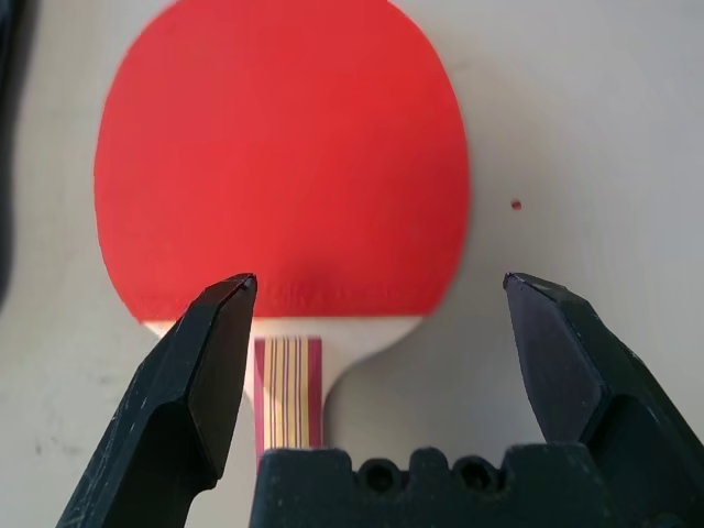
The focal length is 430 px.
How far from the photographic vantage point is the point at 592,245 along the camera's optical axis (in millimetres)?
170

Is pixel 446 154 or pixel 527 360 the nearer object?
pixel 527 360

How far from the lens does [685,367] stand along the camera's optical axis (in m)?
0.165

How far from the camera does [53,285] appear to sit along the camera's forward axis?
17.1 cm

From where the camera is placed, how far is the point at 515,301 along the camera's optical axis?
0.120 metres

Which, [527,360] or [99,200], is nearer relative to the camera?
[527,360]

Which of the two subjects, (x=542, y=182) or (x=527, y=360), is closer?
(x=527, y=360)

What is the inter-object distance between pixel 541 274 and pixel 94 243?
0.588ft

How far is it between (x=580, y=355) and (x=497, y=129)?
11.6 centimetres

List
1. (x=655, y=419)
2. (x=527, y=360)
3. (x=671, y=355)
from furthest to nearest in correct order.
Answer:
(x=671, y=355), (x=527, y=360), (x=655, y=419)

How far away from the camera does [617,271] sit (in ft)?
0.556

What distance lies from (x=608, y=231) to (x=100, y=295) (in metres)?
0.204

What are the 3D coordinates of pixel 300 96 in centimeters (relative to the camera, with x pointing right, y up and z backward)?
(-1.8, 6.7, -17.2)

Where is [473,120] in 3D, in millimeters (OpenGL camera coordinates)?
(52, 59, -175)

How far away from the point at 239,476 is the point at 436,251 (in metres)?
0.114

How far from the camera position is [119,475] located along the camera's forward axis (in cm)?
6.2

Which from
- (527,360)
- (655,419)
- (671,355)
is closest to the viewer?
(655,419)

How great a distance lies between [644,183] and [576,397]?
0.426 ft

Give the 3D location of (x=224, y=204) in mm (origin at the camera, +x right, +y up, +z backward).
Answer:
(-47, 24, -168)

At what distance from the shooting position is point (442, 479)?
0.061 meters

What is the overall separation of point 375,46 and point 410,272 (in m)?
0.092

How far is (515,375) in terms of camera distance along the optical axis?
16.6cm

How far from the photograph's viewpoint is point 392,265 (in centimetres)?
16.3
